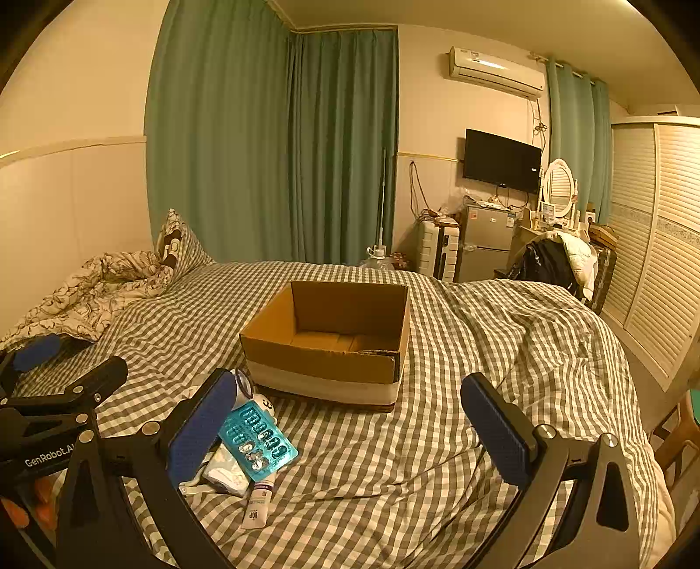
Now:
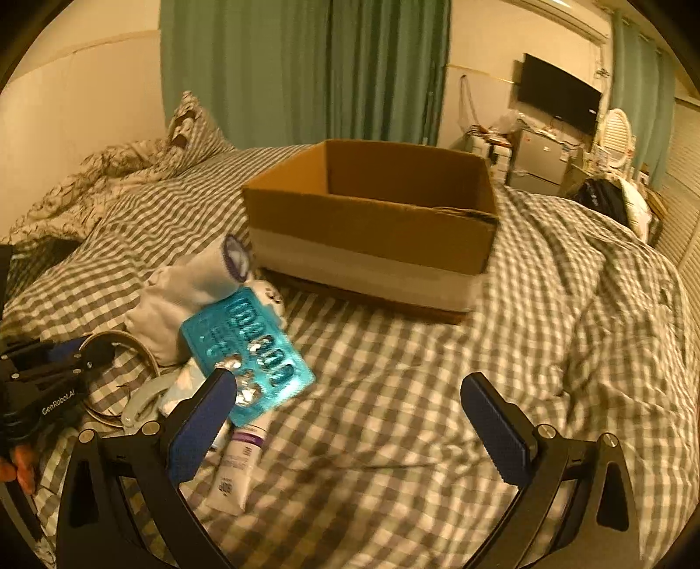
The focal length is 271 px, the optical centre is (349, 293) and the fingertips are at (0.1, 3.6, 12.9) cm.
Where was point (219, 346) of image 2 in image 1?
[239, 437]
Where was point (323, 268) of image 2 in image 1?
[297, 386]
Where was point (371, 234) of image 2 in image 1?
[324, 368]
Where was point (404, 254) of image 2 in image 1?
[345, 377]
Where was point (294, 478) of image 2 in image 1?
[293, 507]
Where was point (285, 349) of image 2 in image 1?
[279, 437]
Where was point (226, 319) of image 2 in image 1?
[241, 420]
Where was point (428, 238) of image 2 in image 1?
[358, 368]
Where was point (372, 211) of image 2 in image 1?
[322, 356]
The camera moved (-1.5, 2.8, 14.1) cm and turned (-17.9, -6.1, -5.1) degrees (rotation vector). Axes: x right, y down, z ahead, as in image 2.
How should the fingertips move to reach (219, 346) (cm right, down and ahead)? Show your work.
In image 1: (239, 437)
Lens distortion: too large to triangulate
Estimated depth ≈ 17.7 cm
Right of the camera ≈ -9.4 cm
Down from the camera ≈ 3.8 cm
Offset = (right, down, depth) − fingertips = (-9.4, 3.8, 17.7) − (0.1, 3.6, 12.9) = (-9.5, 0.2, 4.8) cm
Between the fingers? no
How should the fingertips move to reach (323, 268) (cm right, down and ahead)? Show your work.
In image 1: (297, 386)
Lens distortion: too large to triangulate
Estimated depth ≈ 23.1 cm
Right of the camera = (x − centre x) × depth ÷ focal length = (323 − 349) × 23.1 ÷ 271 = -2.2 cm
Down from the camera = (y − centre y) × depth ÷ focal length = (268 − 293) × 23.1 ÷ 271 = -2.1 cm
Offset = (right, down, depth) − fingertips = (-2.2, -2.1, 23.1) − (0.1, 3.6, 12.9) = (-2.3, -5.7, 10.2) cm
Between the fingers? no
